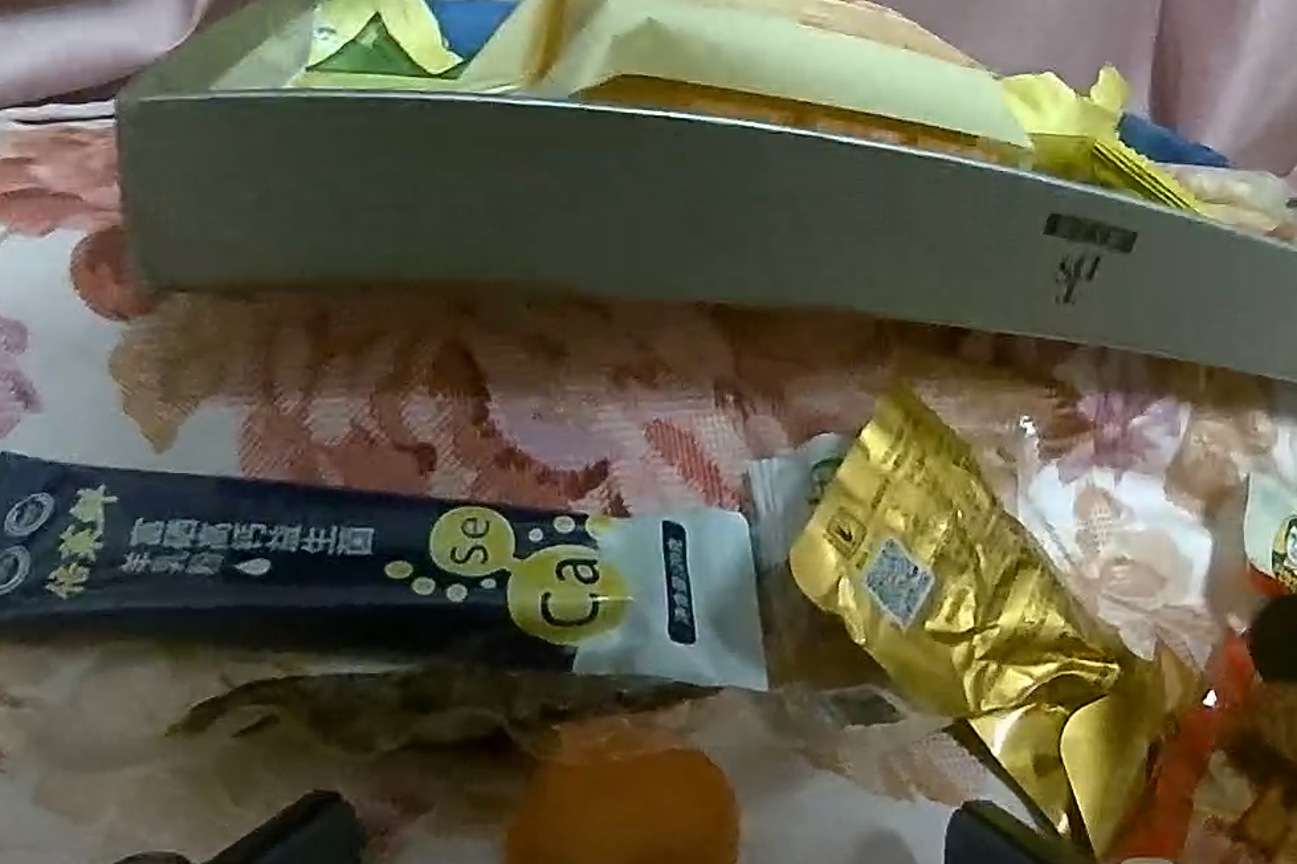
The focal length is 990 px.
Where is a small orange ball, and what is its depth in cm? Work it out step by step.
Pixel: (624, 843)
Opposite edges: (506, 852), (737, 852)
Size in pixels = 737 - 506 = 231 px
Physical size ≈ 3.4 cm
Depth = focal length * physical size / size in pixels = 990 * 3.4 / 231 = 14.6 cm
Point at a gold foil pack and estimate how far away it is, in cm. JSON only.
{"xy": [910, 550], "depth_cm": 17.4}
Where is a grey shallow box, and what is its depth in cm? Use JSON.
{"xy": [248, 184], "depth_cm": 14.3}
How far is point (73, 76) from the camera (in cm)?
28.3
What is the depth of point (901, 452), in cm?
18.2
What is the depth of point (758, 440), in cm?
21.8
